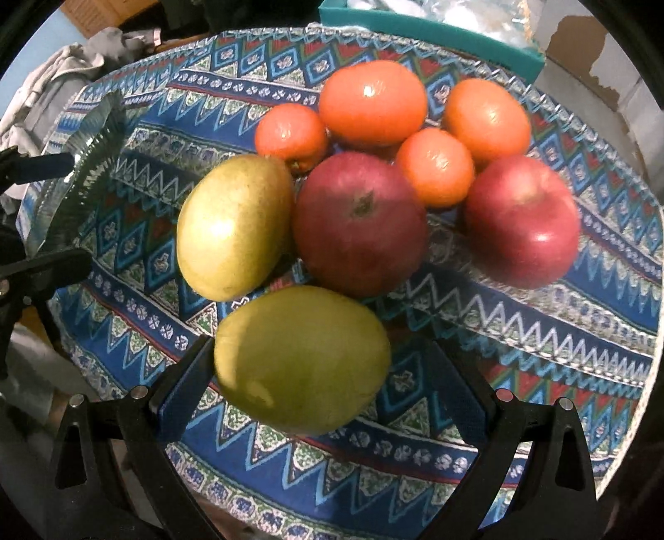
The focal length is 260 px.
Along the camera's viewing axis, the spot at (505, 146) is 10.6 cm out.
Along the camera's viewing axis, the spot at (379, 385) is 9.7 cm out.
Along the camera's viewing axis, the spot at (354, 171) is 10.3 cm out.
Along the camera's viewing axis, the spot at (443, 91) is 14.7 cm out.
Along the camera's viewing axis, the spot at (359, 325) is 9.9 cm out.
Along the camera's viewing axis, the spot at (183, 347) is 14.8 cm out.
